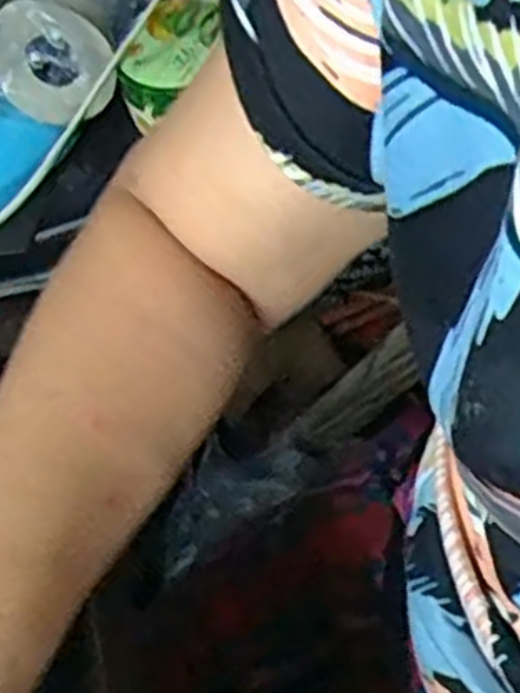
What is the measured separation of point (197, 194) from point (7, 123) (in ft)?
1.27

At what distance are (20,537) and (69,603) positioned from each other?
0.03 meters

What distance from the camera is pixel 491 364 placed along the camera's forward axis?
254 mm

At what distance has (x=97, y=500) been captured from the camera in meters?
0.31

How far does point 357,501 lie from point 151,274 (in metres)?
0.23

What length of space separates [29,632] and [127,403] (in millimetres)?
83

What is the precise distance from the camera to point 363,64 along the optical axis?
261 mm

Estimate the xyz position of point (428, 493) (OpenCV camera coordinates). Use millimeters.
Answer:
(71, 62, 402)

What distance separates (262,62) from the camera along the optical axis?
0.29m

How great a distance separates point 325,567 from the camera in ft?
1.70

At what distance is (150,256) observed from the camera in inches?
13.49

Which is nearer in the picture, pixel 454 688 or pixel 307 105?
pixel 307 105

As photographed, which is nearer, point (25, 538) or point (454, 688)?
point (25, 538)

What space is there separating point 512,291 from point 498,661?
16.2 cm

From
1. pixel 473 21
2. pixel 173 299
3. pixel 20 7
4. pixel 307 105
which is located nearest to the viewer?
pixel 473 21

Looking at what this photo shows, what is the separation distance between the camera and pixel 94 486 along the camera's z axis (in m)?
0.31

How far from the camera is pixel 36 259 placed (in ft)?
2.25

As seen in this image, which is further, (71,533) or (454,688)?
(454,688)

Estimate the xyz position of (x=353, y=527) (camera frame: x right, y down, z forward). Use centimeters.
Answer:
(5.1, 9.9, 51.5)

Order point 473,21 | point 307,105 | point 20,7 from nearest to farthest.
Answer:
point 473,21 → point 307,105 → point 20,7

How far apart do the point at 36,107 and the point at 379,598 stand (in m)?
0.41

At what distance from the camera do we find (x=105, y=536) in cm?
31.5

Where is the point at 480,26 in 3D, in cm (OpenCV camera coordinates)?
(5.1, -7.3, 22.7)
